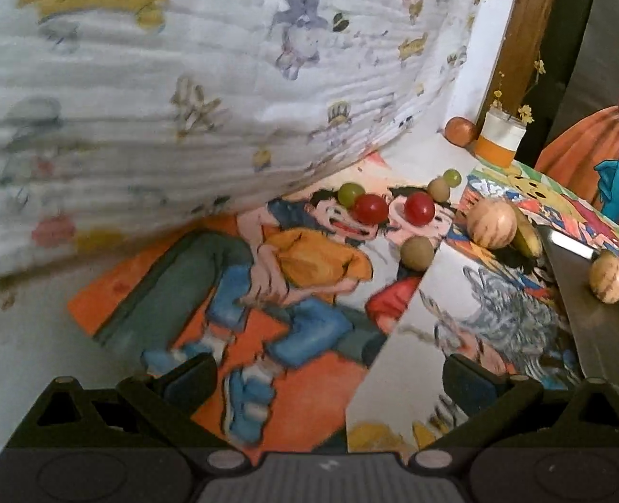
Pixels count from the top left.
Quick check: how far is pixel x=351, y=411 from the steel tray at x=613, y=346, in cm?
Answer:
28.7
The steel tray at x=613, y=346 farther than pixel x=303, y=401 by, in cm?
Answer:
8.0
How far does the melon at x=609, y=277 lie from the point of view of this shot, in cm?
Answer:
28.2
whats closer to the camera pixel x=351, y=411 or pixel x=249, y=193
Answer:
pixel x=351, y=411
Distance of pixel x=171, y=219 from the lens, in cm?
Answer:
19.7
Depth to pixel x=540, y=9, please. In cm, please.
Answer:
48.4
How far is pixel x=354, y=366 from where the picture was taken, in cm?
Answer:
18.2
